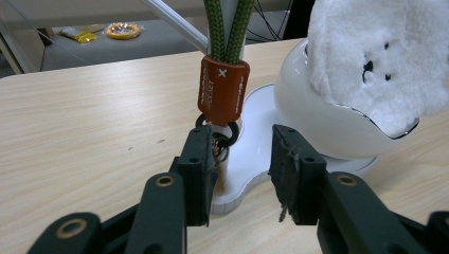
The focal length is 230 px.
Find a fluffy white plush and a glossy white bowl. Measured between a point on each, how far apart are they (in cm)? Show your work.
Fluffy white plush: at (379, 39), depth: about 18.5 cm
Glossy white bowl: at (343, 134), depth: about 18.4 cm
Gap in the image plane: about 8.3 cm
Depth gap = 18.5 - 18.4 = 0.1 cm
Distance = sqrt(gap in the image plane^2 + depth gap^2) = sqrt(8.3^2 + 0.1^2) = 8.3 cm
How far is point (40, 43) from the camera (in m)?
1.653
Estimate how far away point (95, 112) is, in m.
0.281
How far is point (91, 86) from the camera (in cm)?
32.2
